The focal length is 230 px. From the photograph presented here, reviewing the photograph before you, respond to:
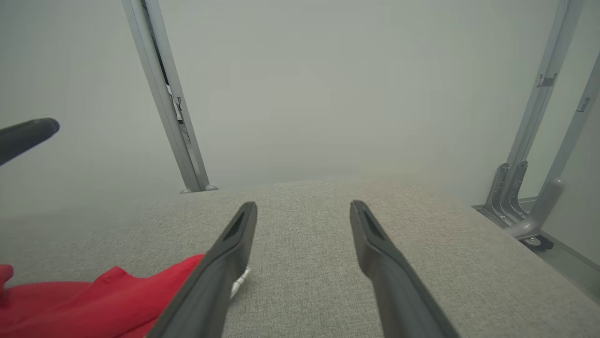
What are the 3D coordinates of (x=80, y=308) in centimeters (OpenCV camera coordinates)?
(-17.2, 9.4, 17.4)

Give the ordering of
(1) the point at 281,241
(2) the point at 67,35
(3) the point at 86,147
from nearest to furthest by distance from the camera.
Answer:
(1) the point at 281,241 < (2) the point at 67,35 < (3) the point at 86,147

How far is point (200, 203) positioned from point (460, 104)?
0.723 m

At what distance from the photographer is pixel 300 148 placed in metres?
0.683

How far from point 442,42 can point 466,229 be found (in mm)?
526

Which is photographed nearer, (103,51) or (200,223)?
(200,223)

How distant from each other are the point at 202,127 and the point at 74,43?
1.087ft

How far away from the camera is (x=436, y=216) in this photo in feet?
1.010

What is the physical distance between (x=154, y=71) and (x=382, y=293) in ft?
2.283

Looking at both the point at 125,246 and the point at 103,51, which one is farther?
the point at 103,51

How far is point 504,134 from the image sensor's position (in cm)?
69.7

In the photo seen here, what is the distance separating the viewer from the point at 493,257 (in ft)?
0.787

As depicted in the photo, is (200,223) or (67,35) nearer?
(200,223)

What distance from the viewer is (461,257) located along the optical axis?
240 millimetres

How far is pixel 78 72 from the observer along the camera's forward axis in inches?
21.15

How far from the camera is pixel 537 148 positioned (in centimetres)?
71.2

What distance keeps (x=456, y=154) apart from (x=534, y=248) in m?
0.344

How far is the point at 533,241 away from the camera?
0.637 meters

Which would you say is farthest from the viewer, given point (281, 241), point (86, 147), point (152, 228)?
point (86, 147)

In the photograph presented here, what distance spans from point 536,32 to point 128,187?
121.4cm

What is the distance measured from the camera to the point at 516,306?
188 millimetres

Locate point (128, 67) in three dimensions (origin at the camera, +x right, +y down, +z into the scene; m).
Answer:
(-0.413, -0.292, 0.545)

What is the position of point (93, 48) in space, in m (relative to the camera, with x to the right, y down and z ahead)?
(-0.479, -0.329, 0.517)
